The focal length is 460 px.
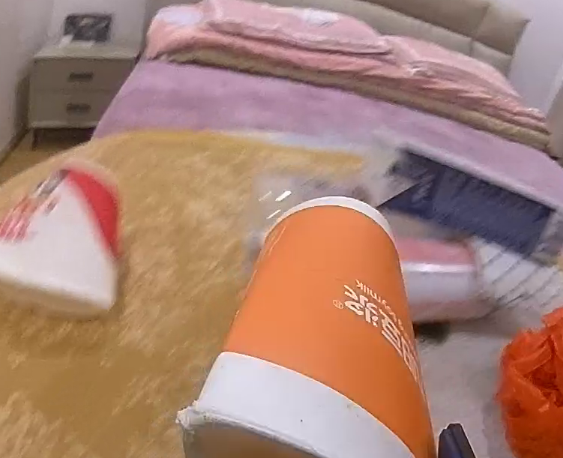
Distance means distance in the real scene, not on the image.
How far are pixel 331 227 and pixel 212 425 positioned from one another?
85mm

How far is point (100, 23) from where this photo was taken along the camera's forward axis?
2043mm

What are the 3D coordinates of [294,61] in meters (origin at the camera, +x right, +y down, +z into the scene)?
(0.029, -0.593, 1.559)

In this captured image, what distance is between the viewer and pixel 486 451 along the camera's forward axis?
18.8cm

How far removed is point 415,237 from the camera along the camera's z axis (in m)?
0.248

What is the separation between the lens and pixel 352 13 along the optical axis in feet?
6.568

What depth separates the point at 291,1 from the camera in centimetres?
193.6

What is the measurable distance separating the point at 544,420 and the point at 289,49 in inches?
62.78

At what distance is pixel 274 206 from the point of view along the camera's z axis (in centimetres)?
25.4

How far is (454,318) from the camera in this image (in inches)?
9.64

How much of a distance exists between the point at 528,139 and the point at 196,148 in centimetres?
188.2

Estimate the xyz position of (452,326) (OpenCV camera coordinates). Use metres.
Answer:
(0.104, 0.058, 0.263)

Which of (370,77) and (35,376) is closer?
(35,376)

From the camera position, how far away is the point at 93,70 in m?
1.861

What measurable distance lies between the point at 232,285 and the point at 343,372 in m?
0.183

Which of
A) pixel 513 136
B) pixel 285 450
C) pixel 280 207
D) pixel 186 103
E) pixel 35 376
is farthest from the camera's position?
pixel 513 136

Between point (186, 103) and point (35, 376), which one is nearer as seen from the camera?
point (35, 376)

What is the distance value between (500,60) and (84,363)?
103.36 inches

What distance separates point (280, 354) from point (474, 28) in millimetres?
2572

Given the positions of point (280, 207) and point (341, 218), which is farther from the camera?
point (280, 207)

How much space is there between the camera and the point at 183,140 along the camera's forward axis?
397mm

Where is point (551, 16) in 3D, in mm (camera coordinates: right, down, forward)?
(1534, -1406, 2268)

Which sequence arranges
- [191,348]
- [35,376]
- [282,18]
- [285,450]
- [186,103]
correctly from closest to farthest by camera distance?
1. [285,450]
2. [35,376]
3. [191,348]
4. [186,103]
5. [282,18]
